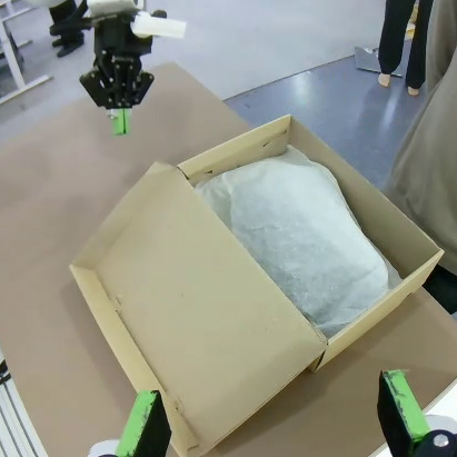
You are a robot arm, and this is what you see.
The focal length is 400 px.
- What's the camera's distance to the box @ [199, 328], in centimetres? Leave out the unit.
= 48.8
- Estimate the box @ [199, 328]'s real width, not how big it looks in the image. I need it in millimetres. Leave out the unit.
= 421
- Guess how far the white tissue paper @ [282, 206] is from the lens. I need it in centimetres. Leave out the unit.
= 56.3
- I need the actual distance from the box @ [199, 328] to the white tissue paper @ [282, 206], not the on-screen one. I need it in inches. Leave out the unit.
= 8.1
